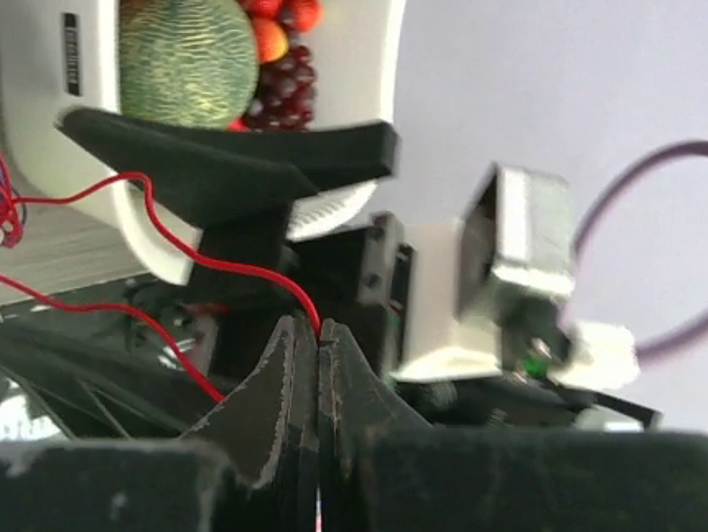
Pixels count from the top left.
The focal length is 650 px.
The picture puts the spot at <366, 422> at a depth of nine centimetres.
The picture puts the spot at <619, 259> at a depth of seventy-six centimetres.
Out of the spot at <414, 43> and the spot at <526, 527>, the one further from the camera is the spot at <414, 43>.
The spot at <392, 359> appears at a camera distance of twenty-two centimetres.
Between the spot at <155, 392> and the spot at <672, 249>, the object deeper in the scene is the spot at <672, 249>.
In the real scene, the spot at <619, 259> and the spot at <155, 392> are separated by sixty-seven centimetres, point to point.
